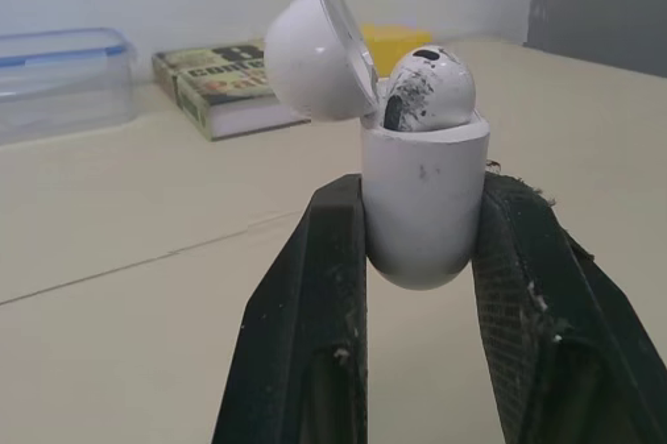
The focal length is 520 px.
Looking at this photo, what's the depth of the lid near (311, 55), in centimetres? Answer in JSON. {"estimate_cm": 7.2}
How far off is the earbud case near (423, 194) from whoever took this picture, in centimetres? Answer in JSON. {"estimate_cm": 7.7}
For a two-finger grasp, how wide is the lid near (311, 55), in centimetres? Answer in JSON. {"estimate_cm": 1.6}
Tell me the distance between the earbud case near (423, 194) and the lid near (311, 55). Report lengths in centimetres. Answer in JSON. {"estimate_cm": 2.6}
